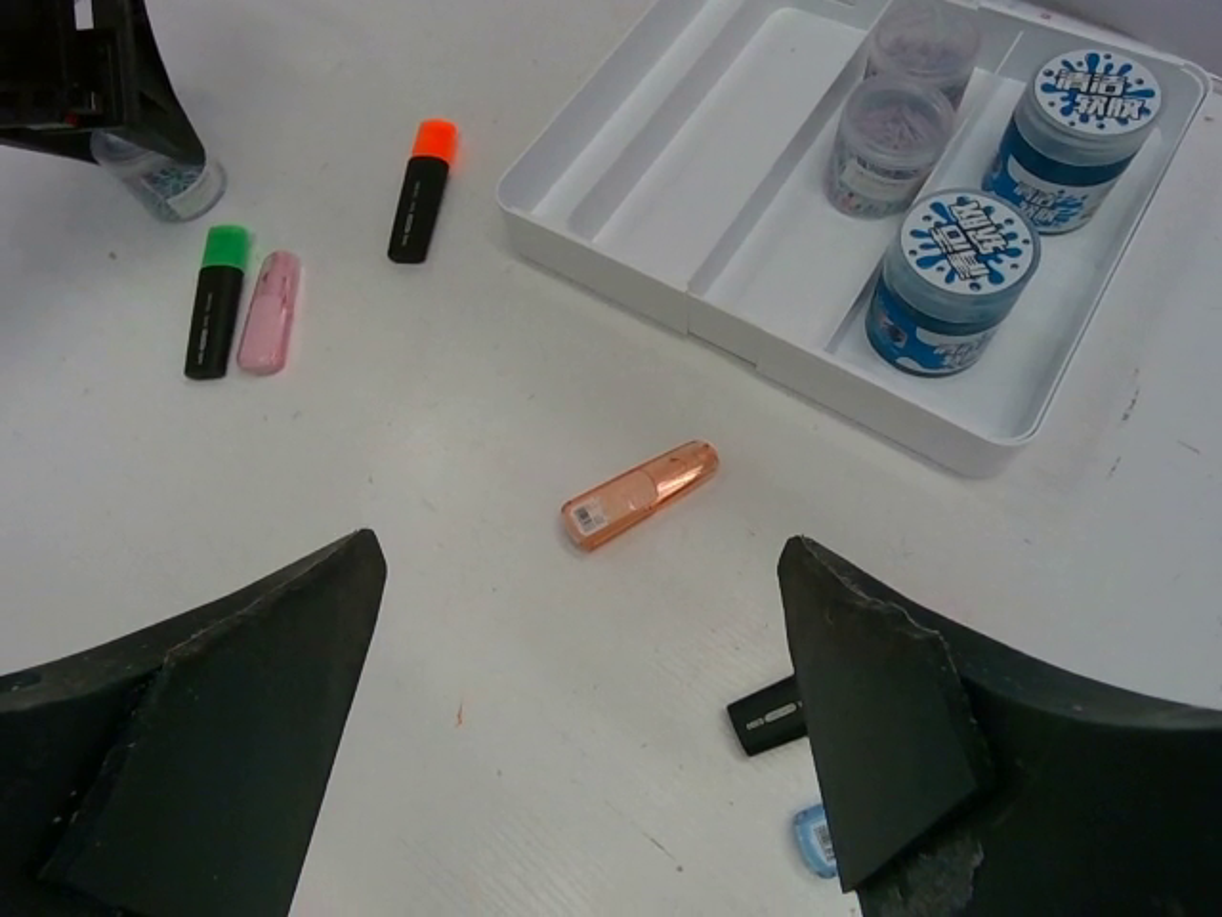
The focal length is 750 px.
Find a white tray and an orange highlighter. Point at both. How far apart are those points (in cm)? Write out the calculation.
White tray: pixel (669, 191), depth: about 46.0 cm
Orange highlighter: pixel (631, 497), depth: about 37.7 cm
Gap across the image: about 18.7 cm
Depth gap = 46.0 - 37.7 = 8.3 cm
Distance = sqrt(gap across the image^2 + depth gap^2) = sqrt(18.7^2 + 8.3^2) = 20.5 cm
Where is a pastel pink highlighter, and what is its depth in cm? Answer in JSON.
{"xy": [273, 304], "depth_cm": 45.0}
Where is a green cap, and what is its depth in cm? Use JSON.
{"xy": [226, 249], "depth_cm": 46.7}
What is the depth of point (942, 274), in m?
0.336
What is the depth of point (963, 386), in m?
0.389
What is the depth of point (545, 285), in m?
0.448
